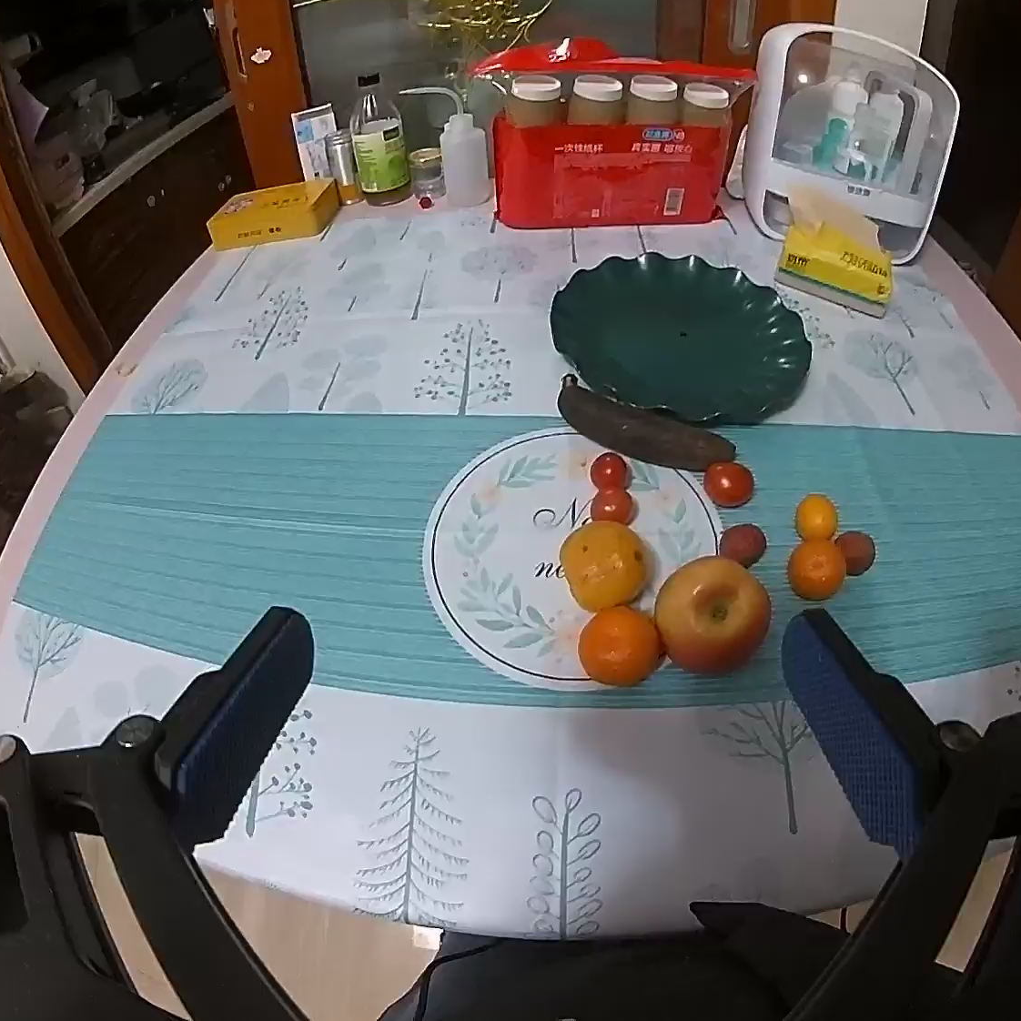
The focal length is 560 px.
**Which object, the blackened banana or the tangerine, has more distance to the camera? Answer in JSON.**
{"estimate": "blackened banana"}

**In the real world, how wide is the tangerine? (in cm) Answer in JSON.**
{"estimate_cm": 4.7}

**Find which of the red-yellow apple and the red package lies farther from the camera. Answer in JSON.**
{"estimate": "red package"}

**Looking at this photo, what's the depth of the dark green scalloped plate? (in cm) Answer in JSON.**
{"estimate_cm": 49.6}

**Which one is more distant from the lens: the yellow tin or the white storage box? Answer in JSON.**
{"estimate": "yellow tin"}

